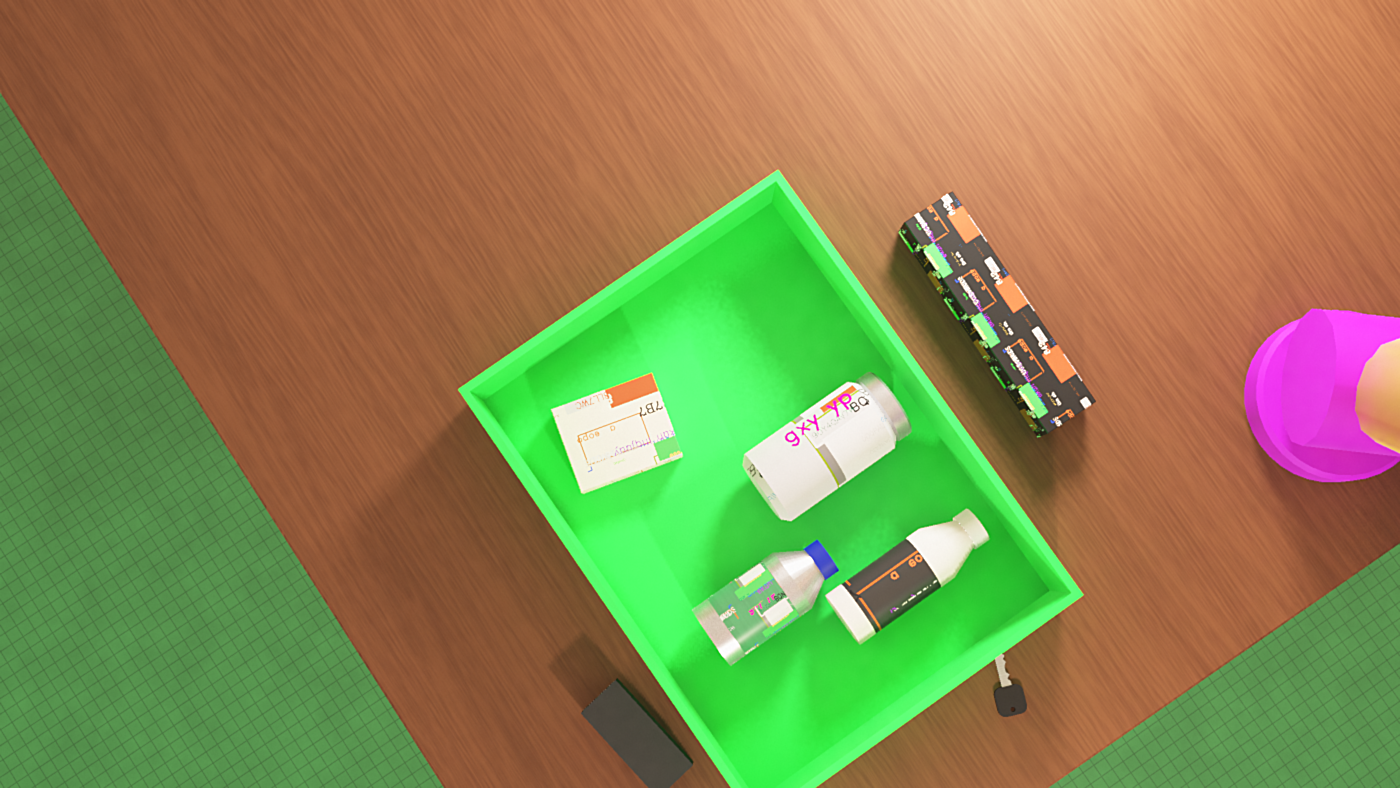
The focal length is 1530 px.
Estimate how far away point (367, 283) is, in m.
1.253
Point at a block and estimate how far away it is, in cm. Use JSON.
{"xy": [637, 737], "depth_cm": 119.2}
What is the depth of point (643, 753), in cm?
119.0
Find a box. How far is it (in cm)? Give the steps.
Pixel: (996, 315)
Edge pixels: (924, 209), (1067, 420)
Span in the image = sqrt((1067 - 924)^2 + (420 - 209)^2) = 255 px
True span ≈ 20.2 cm
Depth = focal length * true span / span in the image = 1530 * 20.2 / 255 = 121.2 cm
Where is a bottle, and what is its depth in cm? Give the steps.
Pixel: (905, 575)
Edge pixels: (842, 620), (979, 523)
Span in the image = sqrt((979 - 842)^2 + (620 - 523)^2) = 168 px
True span ≈ 13.2 cm
Depth = focal length * true span / span in the image = 1530 * 13.2 / 168 = 120.2 cm
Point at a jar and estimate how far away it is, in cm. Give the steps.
Pixel: (827, 446)
Edge pixels: (760, 492), (895, 398)
Span in the image = sqrt((895 - 760)^2 + (492 - 398)^2) = 165 px
True span ≈ 12.7 cm
Depth = focal length * true span / span in the image = 1530 * 12.7 / 165 = 117.8 cm
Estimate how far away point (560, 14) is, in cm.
127.7
